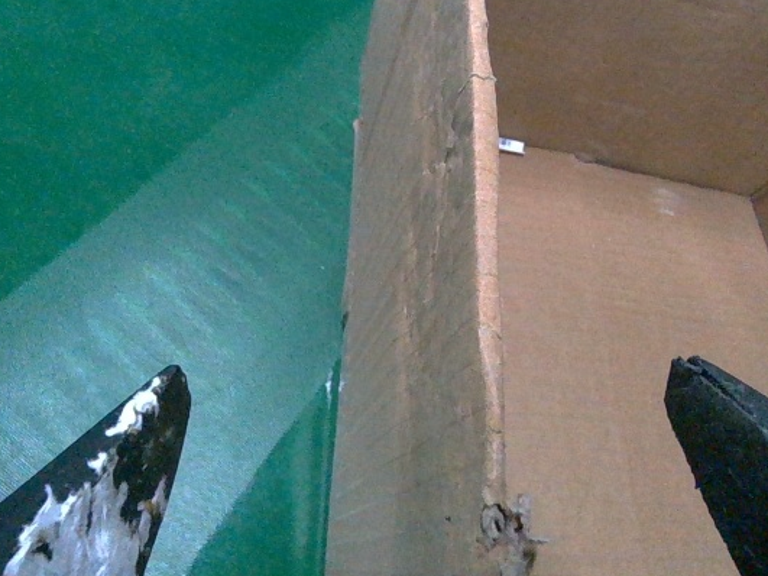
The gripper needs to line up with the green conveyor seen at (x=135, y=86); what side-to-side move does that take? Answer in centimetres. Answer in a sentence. The arm's lateral step to align the jaws with the green conveyor seen at (x=135, y=86) is 16.6 centimetres left.
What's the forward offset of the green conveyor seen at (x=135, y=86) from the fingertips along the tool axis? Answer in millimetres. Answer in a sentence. The remaining forward travel before the fingers are even with the green conveyor seen at (x=135, y=86) is 298 millimetres.
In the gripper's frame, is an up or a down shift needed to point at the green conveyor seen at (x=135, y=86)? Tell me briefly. Shift down.
